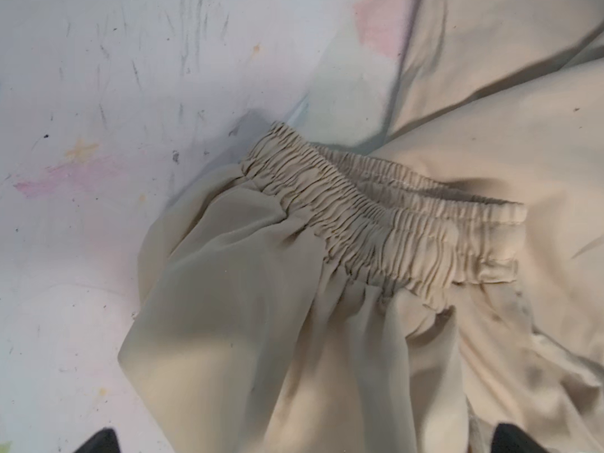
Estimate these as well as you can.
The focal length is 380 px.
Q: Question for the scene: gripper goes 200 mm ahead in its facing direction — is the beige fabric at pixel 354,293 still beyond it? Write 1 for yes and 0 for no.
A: 0
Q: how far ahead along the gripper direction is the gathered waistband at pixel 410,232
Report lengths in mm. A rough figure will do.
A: 98
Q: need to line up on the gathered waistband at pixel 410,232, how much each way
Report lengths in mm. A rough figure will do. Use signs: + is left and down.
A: [-52, -2]
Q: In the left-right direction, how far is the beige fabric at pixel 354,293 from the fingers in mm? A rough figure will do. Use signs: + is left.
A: -23
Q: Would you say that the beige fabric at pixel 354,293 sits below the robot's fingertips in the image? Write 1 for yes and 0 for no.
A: 0
